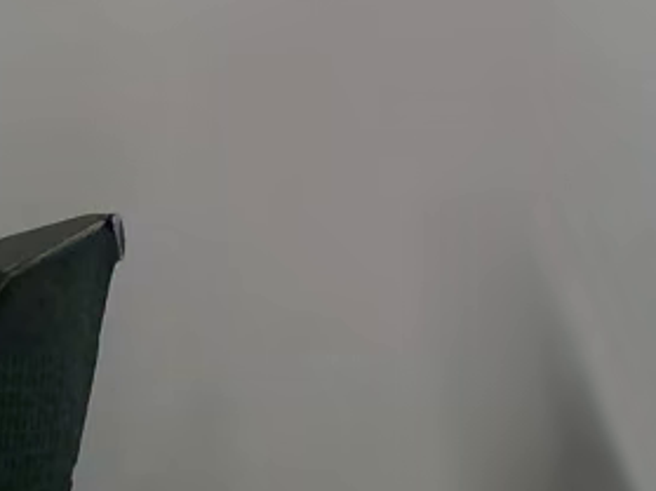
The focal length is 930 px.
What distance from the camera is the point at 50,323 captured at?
3.28 inches

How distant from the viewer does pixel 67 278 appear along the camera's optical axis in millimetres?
88

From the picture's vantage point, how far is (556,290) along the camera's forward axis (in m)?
0.160

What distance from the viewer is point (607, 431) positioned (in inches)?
5.62

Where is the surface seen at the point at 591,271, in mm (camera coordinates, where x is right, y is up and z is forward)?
(46, -4, 163)

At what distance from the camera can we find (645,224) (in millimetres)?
172

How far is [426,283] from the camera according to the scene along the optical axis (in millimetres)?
157

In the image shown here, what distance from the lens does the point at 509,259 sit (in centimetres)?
16.3

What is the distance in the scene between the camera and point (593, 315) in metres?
0.157

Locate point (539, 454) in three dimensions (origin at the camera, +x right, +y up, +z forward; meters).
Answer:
(0.032, -0.031, 0.140)

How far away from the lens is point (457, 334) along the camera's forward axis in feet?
0.496

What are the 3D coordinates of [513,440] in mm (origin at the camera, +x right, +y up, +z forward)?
(28, -29, 141)
